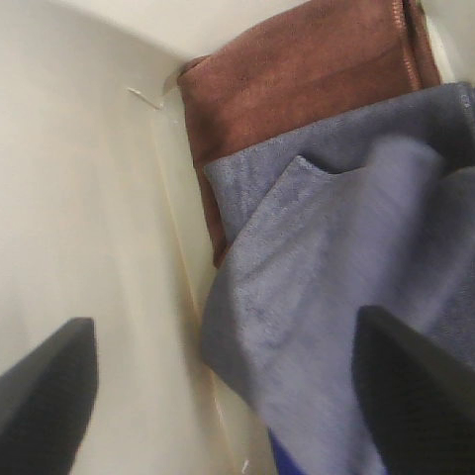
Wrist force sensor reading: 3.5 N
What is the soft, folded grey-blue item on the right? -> A cloth
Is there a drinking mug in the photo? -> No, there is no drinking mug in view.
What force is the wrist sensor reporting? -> The wrist sensor is reporting a force of 3.5 N.
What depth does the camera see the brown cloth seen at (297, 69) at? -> approx. 337 mm
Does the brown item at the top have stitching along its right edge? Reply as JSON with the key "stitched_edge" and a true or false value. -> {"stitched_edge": true}
